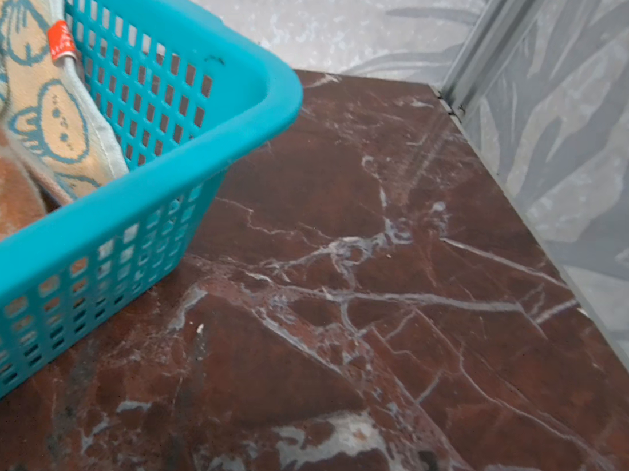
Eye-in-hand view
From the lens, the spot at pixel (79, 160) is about 222 mm away.
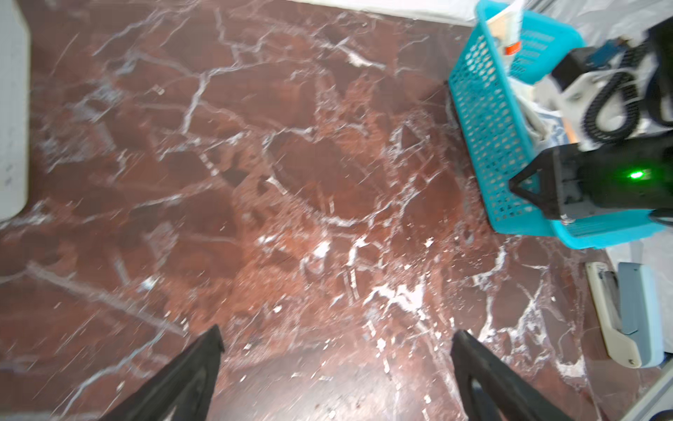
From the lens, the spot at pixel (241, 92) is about 307 mm away.
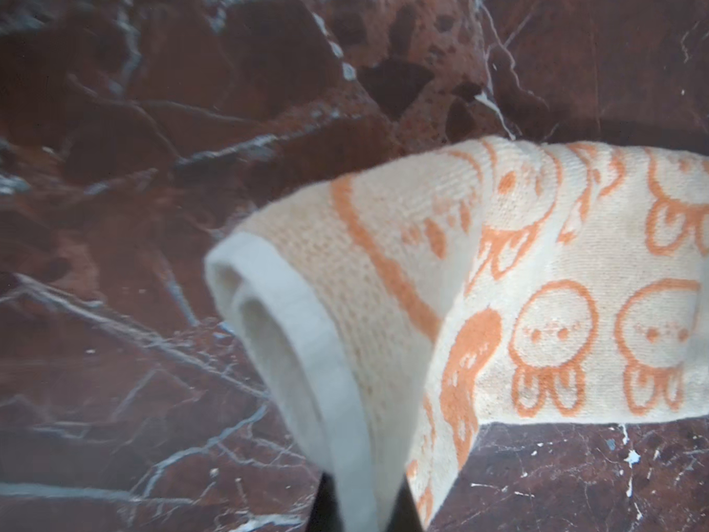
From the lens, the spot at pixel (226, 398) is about 184 mm away.
